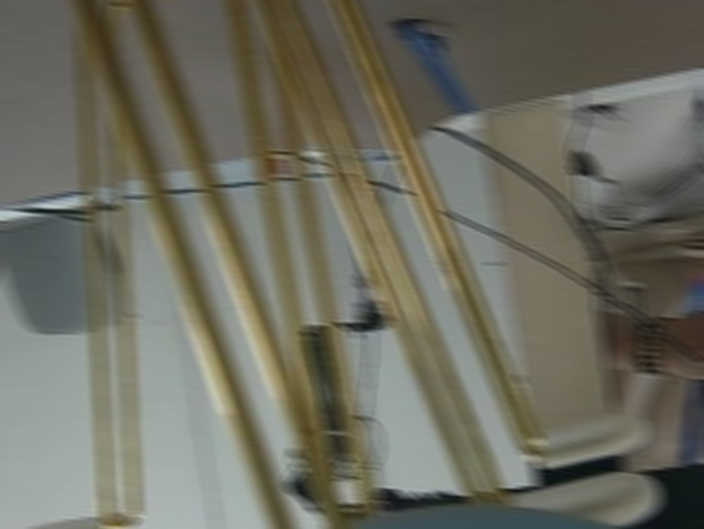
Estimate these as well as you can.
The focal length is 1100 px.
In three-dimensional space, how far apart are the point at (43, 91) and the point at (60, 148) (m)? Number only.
0.115
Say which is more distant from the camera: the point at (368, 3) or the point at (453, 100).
point at (453, 100)
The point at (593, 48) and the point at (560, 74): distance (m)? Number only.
0.050
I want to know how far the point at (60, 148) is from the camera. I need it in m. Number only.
0.564
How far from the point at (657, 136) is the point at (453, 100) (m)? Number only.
0.889
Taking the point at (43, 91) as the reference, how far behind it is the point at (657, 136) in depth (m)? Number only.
0.962
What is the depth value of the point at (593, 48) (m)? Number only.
0.524
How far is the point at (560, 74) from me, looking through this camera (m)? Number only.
0.574
